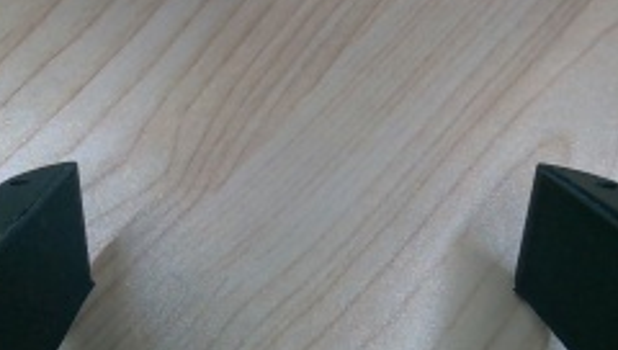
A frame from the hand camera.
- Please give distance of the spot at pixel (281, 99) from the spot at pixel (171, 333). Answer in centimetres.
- 5.4 centimetres.
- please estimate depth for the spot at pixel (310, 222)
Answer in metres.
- 0.108 metres.
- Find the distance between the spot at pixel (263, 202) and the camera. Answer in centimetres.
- 11.0 centimetres.
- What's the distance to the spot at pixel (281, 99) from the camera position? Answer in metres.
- 0.121 metres.
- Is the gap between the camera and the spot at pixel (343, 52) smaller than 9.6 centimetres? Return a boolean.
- False
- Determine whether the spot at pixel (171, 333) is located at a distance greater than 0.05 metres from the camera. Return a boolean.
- True
